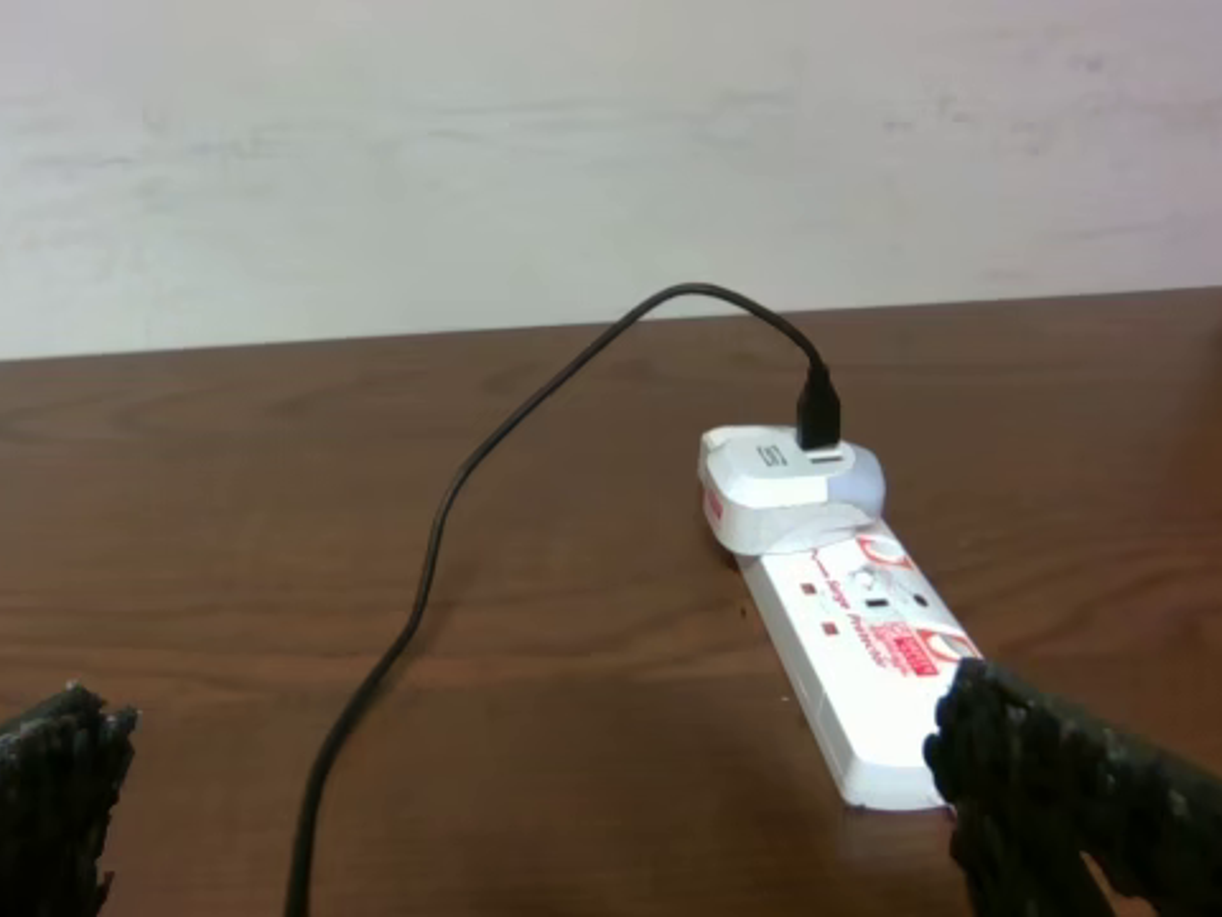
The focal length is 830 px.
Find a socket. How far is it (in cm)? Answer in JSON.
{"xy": [849, 622], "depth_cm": 30.5}
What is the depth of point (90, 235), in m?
0.576
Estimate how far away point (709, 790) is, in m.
0.277
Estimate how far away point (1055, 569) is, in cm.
36.2
